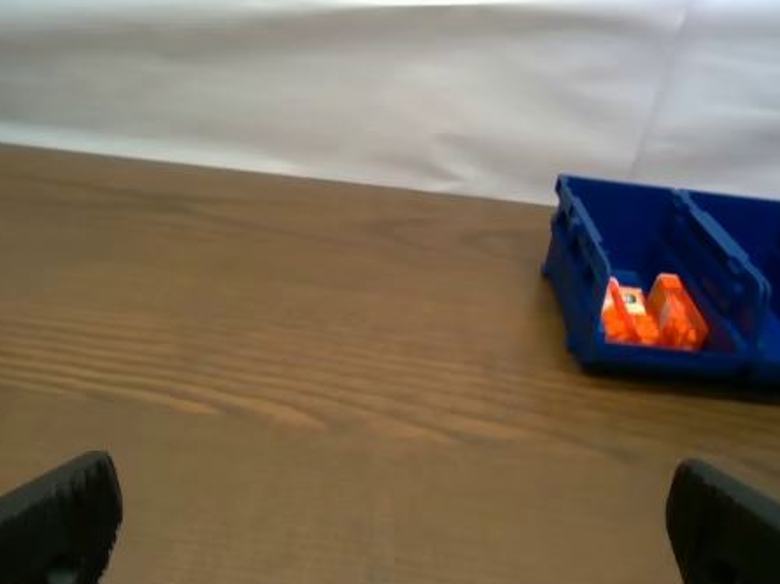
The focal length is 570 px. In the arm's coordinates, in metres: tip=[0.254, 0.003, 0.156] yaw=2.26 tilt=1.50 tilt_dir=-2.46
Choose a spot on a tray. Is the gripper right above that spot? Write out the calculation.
Tray: pixel (745, 281)
Going straight down, the gripper lands: below the picture
Offset right in the picture ~ 0.217 m
Offset up in the picture ~ 0.250 m
Picture right, in the arm's axes = (cos(yaw), sin(yaw)) = (cos(2.26), sin(2.26)) = (-0.636, 0.772)
Picture up, in the arm's axes = (-sin(yaw), cos(yaw)) = (-0.772, -0.636)
Move = offset right * picture right + offset up * picture up = 0.217 * (-0.636, 0.772) + 0.250 * (-0.772, -0.636) = (-0.331, 0.009) m
New position = tip + move = (0.254, 0.003) + (-0.331, 0.009) = (-0.077, 0.012) m
Length of the move = sqrt((-0.331)**2 + 0.009**2) = 0.331 m
Lined up (within 0.02 m)? 0.331 >= 0.02, so no
